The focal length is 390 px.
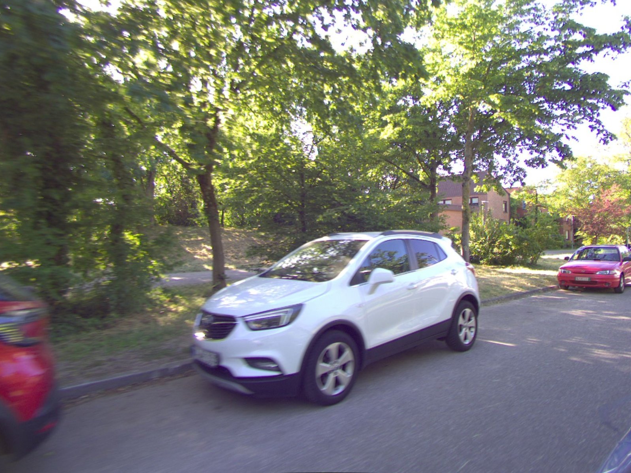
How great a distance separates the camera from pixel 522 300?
31.4 ft

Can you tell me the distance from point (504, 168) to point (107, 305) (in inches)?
644

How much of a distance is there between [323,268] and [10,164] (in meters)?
4.04

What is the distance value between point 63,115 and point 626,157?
56.3m

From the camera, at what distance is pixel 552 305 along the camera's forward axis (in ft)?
28.7

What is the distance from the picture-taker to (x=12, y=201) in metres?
4.95

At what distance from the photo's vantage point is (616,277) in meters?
10.7

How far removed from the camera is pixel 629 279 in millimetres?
11346

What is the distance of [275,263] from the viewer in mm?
5098

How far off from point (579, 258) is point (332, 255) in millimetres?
10936

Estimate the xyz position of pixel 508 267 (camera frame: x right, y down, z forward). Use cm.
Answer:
(835, 131, 1659)

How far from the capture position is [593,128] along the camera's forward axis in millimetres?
11103

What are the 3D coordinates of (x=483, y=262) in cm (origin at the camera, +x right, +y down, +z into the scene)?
(830, 124, 1901)

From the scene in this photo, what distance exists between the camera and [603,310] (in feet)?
25.9

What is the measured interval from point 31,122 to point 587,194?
4231 centimetres

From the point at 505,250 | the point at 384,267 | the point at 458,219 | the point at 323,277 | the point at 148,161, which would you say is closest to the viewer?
the point at 323,277

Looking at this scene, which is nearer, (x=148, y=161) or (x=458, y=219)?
(x=148, y=161)

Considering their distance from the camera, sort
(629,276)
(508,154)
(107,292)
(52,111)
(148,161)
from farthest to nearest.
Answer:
(148,161), (508,154), (629,276), (107,292), (52,111)

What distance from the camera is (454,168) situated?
59.6 feet

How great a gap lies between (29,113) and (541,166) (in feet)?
59.3

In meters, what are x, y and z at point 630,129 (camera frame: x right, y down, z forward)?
(33.49, -10.92, 40.22)

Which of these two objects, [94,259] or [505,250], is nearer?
[94,259]

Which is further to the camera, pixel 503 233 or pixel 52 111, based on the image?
pixel 503 233
